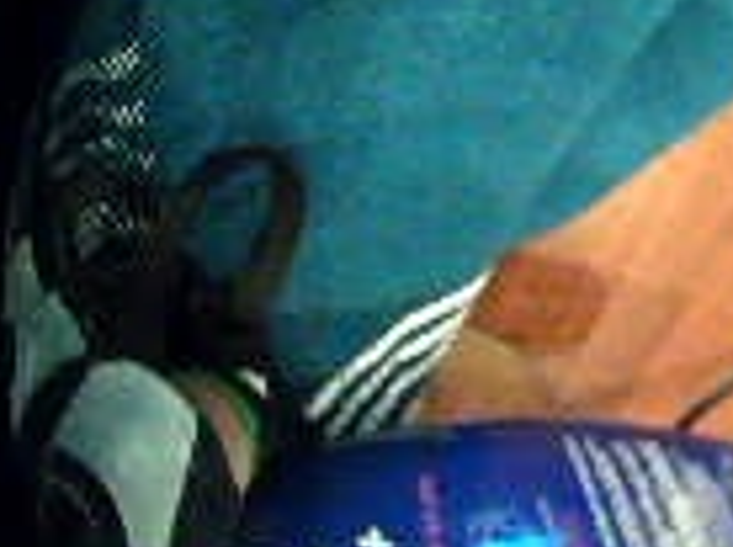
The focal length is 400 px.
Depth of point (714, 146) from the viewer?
Approx. 0.111 meters
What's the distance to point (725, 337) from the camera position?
Approx. 0.181 meters
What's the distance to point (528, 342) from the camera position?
Approx. 0.172 meters
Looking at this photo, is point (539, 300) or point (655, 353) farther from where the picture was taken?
Point (655, 353)
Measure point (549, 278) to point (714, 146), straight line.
Approx. 0.088 meters
